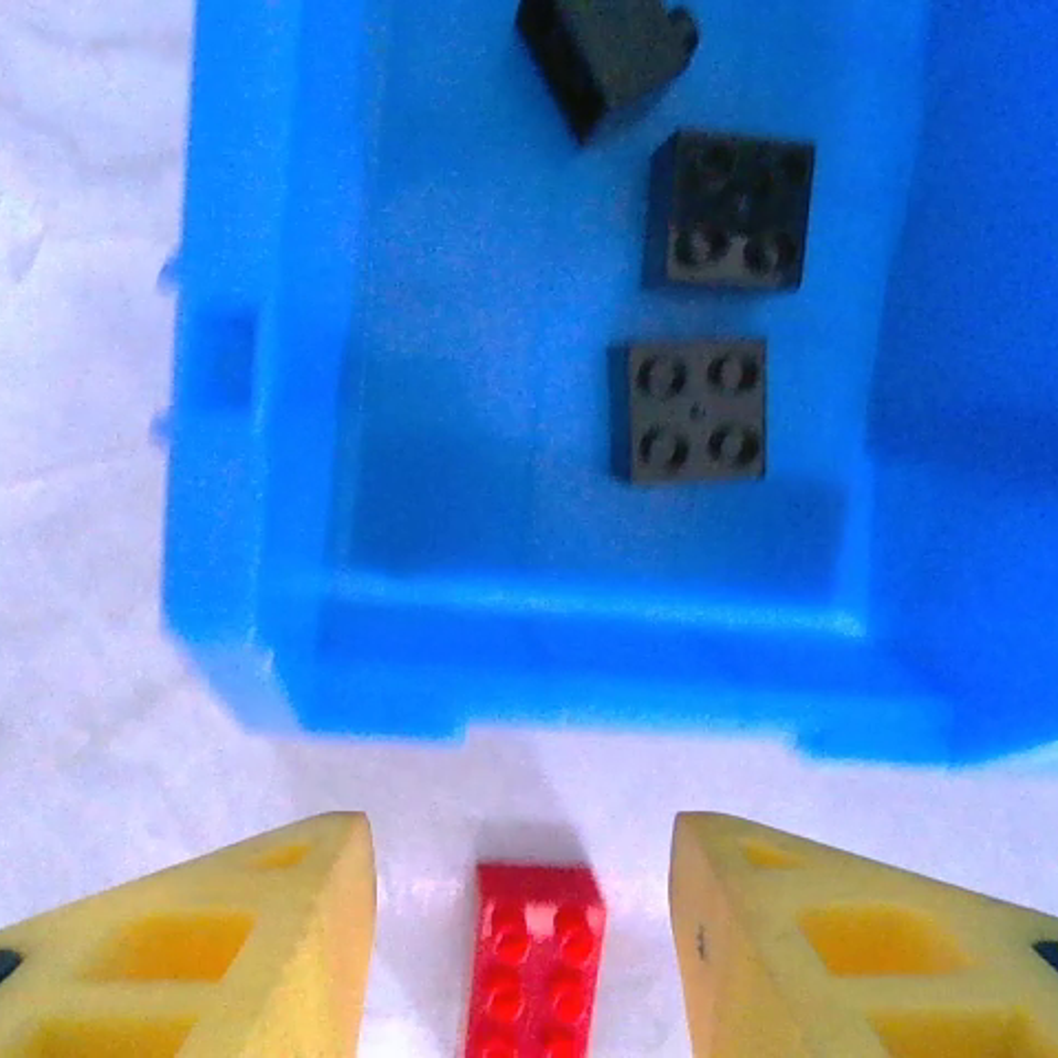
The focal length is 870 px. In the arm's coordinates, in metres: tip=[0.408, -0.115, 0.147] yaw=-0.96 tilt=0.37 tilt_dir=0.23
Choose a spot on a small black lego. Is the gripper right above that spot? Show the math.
Small black lego: pixel (730, 197)
Spot straight below the gripper: (464, 676)
Offset right in the picture ≈ 0.061 m
Offset up in the picture ≈ 0.095 m
Picture right, in the arm's axes = (cos(yaw), sin(yaw)) = (cos(-0.96), sin(-0.96)) = (0.574, -0.819)
Picture up, in the arm's axes = (-sin(yaw), cos(yaw)) = (0.819, 0.574)
Move = offset right × picture right + offset up × picture up = 0.061 × (0.574, -0.819) + 0.095 × (0.819, 0.574) = (0.113, 0.005) m
New position = tip + move = (0.408, -0.115) + (0.113, 0.005) = (0.521, -0.110) m
Distance to move = √(0.113² + 0.005²) = 0.113 m
Lined up (within 0.02 m)? 0.113 ≥ 0.02, so no
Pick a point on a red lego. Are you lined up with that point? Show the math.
Red lego: pixel (538, 913)
Spot straight below the gripper: (464, 676)
Offset right in the picture ≈ 0.021 m
Offset up in the picture ≈ -0.072 m
Picture right, in the arm's axes = (cos(yaw), sin(yaw)) = (cos(-0.96), sin(-0.96)) = (0.574, -0.819)
Picture up, in the arm's axes = (-sin(yaw), cos(yaw)) = (0.819, 0.574)
Move = offset right × picture right + offset up × picture up = 0.021 × (0.574, -0.819) + (-0.072) × (0.819, 0.574) = (-0.047, -0.059) m
New position = tip + move = (0.408, -0.115) + (-0.047, -0.059) = (0.361, -0.174) m
Distance to move = √((-0.047)² + (-0.059)²) = 0.075 m
Lined up (within 0.02 m)? 0.075 ≥ 0.02, so no
